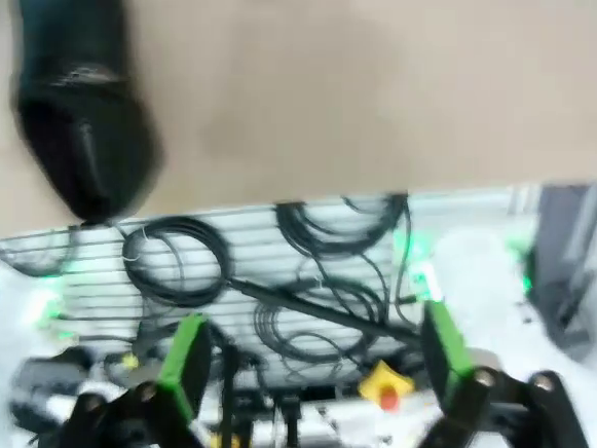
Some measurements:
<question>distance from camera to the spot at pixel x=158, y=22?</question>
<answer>Maybe 252 mm.</answer>
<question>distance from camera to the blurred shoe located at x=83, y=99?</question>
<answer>Maybe 215 mm.</answer>
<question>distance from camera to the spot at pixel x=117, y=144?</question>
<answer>Maybe 238 mm.</answer>
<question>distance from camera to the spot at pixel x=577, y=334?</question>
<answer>Maybe 1390 mm.</answer>
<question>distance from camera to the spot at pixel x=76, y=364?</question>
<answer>Maybe 663 mm.</answer>
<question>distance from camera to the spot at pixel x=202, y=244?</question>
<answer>Maybe 551 mm.</answer>
